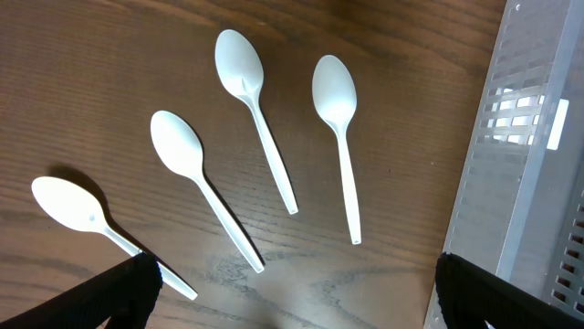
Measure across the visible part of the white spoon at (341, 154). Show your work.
Real size ~ 16.9 cm
Opposite edges: (329, 55), (352, 242)
Apparent size = sqrt((352 - 329)**2 + (242 - 55)**2) = 188 px
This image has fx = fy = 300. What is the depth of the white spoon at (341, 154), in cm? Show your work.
Depth = focal length * real size / apparent size = 300 * 16.9 / 188 = 27.0 cm
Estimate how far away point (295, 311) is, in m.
0.280
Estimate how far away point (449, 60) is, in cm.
26.0
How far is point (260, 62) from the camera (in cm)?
25.5
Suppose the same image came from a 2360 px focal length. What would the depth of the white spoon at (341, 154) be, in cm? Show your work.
Depth = focal length * real size / apparent size = 2360 * 16.9 / 188 = 212.1 cm
